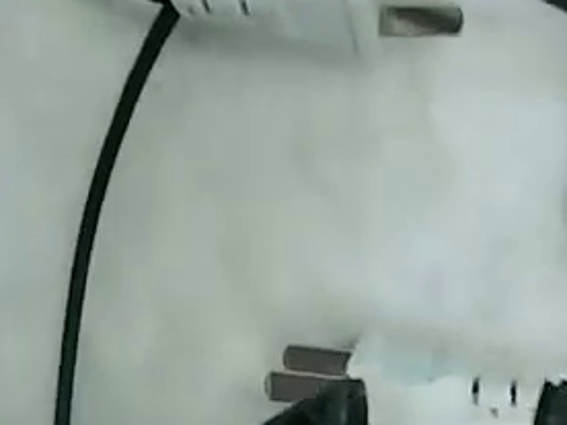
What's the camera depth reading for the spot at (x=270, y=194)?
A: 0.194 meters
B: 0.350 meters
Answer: A: 0.194 meters
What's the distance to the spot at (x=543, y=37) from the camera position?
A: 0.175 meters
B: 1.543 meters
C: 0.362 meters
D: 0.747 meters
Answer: A: 0.175 meters
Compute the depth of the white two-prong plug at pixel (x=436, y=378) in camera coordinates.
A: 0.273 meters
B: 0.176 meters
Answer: B: 0.176 meters
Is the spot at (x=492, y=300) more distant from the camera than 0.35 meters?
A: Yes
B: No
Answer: B: No
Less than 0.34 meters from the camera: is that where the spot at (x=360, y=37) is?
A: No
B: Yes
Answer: B: Yes
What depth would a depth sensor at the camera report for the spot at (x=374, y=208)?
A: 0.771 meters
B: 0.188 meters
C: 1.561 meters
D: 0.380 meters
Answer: B: 0.188 meters
